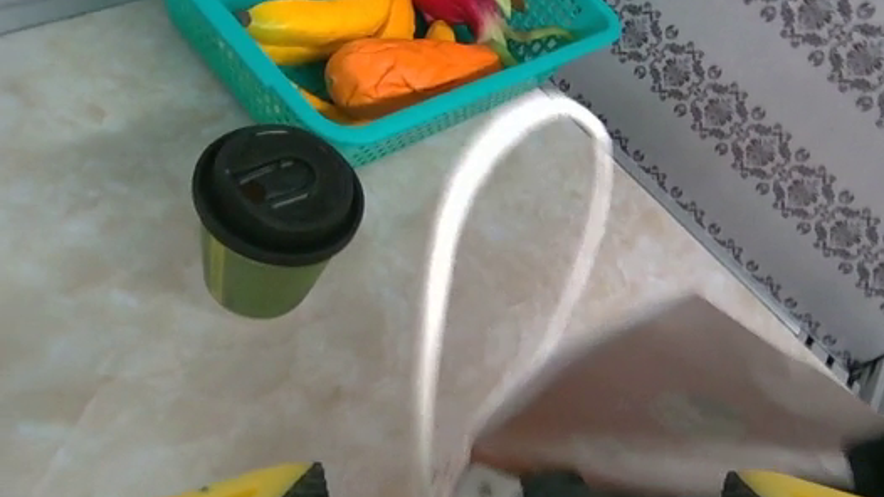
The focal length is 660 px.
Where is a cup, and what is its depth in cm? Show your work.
Location: (279, 198)
Endpoints: (202, 230), (362, 208)
Span in pixels = √((362 − 202)² + (230 − 208)²) = 162 px
True span ≈ 8.4 cm
Distance = focal length × true span ÷ span in pixels = 660 × 8.4 ÷ 162 = 34.2 cm
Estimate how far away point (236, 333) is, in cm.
41.9
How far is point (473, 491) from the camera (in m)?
0.164
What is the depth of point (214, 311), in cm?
42.1
